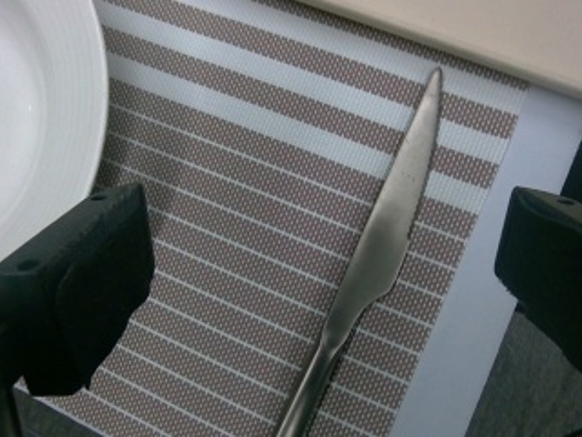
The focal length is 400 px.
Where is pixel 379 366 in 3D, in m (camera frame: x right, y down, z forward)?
(0.037, 0.063, 0.167)

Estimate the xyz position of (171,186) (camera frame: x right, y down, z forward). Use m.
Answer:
(-0.055, -0.015, 0.184)

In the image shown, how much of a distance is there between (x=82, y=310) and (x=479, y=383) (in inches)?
6.17

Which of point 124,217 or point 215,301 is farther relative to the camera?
point 215,301

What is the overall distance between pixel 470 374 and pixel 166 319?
13.3cm

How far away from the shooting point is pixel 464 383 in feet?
0.531

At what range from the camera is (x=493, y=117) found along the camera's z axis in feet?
0.547

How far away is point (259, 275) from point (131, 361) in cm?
7.1

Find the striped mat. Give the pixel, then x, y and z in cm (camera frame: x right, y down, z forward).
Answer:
[257, 274], at (-1.5, 2.5, 17.6)

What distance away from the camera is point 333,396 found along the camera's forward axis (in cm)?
16.9

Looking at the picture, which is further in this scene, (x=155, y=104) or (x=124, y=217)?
(x=155, y=104)

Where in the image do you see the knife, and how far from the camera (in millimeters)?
[384,246], 167 millimeters

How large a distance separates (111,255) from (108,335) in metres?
0.015

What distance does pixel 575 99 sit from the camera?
0.163 m

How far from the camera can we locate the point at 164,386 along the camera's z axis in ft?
0.582

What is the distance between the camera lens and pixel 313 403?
166 millimetres

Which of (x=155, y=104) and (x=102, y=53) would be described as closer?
(x=102, y=53)

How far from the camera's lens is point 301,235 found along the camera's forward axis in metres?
0.174

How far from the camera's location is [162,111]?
0.187m
